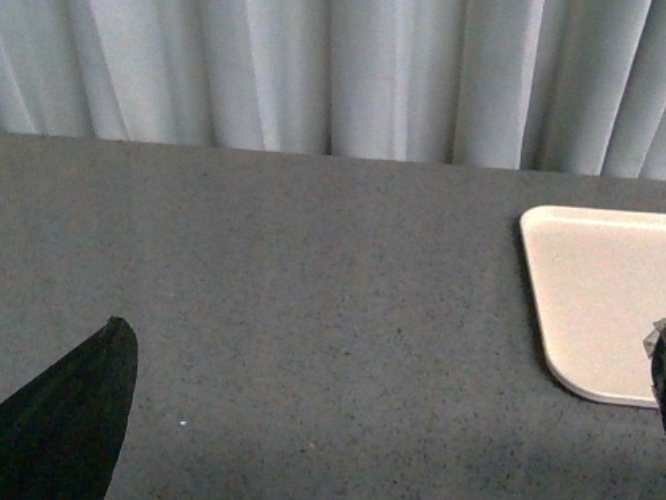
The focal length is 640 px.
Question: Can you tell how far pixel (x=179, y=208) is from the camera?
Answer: about 60.4 centimeters

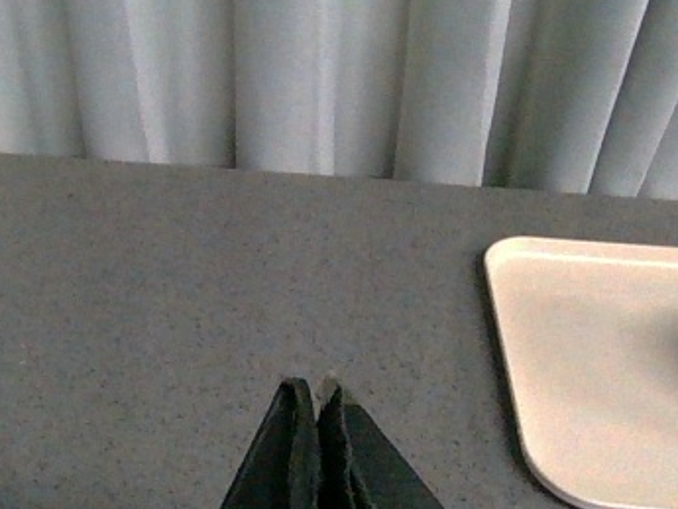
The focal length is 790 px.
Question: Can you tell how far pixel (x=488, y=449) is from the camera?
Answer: about 41.3 centimeters

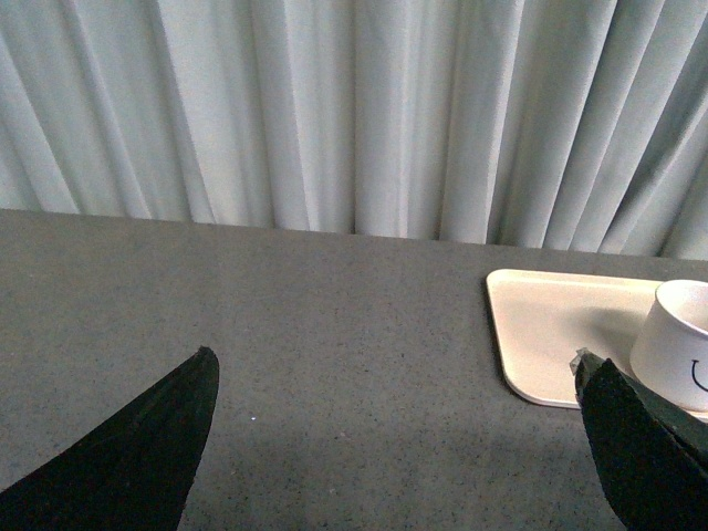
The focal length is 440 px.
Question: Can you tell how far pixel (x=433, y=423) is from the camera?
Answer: about 38.3 centimeters

